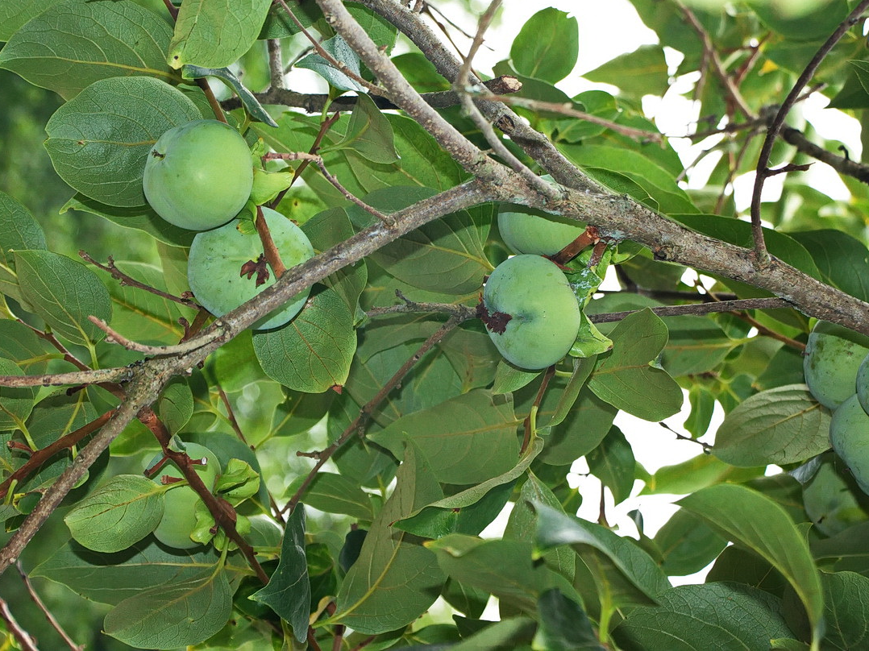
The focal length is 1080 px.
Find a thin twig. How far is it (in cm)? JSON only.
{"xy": [694, 309], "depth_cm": 42.9}
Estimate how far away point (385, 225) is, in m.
0.376
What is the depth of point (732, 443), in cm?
49.8
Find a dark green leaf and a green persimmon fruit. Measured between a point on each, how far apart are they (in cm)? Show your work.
Dark green leaf: at (289, 579), depth: about 42.5 cm
Green persimmon fruit: at (234, 271), depth: about 42.0 cm
Difference across the image: about 12.3 cm
Depth difference = 42.5 - 42.0 = 0.5 cm
Total distance = sqrt(difference across the image^2 + depth difference^2) = sqrt(12.3^2 + 0.5^2) = 12.3 cm
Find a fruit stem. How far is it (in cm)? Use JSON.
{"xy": [268, 245], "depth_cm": 41.9}
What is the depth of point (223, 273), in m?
0.419
